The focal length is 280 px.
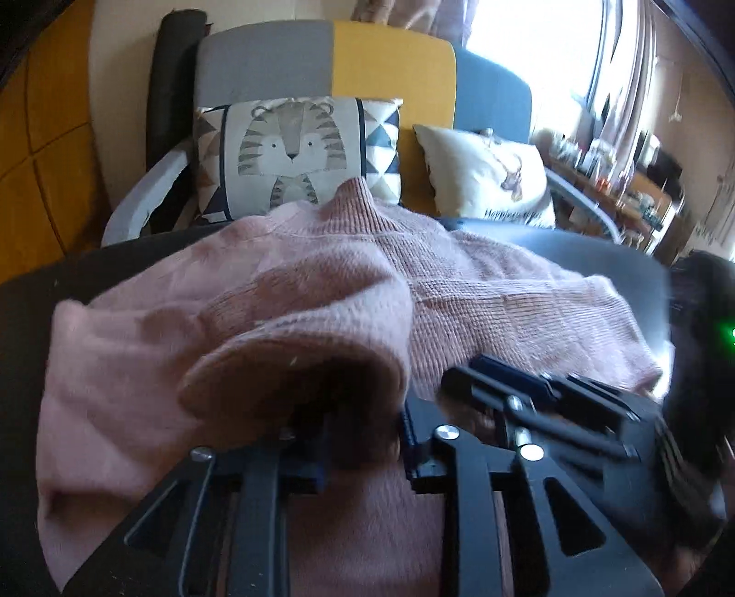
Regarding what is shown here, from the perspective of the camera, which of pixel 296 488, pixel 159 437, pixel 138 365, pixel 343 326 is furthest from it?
pixel 138 365

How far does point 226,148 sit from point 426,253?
21.73 inches

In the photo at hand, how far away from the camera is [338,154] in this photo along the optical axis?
0.583 meters

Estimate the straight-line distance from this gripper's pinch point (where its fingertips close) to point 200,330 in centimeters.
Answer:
11.7

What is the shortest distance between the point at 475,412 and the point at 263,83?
31.87 inches

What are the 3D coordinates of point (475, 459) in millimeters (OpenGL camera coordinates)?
(32, -43, -69)

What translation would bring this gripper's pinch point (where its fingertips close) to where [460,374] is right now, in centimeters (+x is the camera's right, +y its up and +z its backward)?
(5.5, -0.3, -2.2)

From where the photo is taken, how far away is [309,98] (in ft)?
1.837

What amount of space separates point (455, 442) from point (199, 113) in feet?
2.732

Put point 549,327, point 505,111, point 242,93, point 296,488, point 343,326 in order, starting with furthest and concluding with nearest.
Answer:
point 505,111
point 242,93
point 549,327
point 343,326
point 296,488

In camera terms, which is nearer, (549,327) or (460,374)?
(460,374)

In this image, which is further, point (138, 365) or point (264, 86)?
point (264, 86)

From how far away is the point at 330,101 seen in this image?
56.2 centimetres

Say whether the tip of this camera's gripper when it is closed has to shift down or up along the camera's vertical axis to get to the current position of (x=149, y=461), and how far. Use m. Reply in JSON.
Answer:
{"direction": "down", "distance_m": 0.053}

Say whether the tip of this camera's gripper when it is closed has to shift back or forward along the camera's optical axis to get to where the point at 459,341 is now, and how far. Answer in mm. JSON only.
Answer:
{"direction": "forward", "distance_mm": 51}

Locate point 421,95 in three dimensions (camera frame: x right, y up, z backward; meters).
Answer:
(0.166, 0.610, -0.639)

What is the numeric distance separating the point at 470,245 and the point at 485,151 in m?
0.604

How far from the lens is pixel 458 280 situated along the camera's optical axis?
0.221 meters

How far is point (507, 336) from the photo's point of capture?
18.6cm

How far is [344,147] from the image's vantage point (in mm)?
580

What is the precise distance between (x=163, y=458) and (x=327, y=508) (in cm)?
9.6

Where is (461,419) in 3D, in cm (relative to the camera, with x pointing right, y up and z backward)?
(5.6, -6.3, -14.6)

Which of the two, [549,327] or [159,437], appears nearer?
[159,437]

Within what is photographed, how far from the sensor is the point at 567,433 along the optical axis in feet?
0.284

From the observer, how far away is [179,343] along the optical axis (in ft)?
0.534

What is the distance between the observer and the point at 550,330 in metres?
0.193

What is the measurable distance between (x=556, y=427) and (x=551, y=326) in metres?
0.131
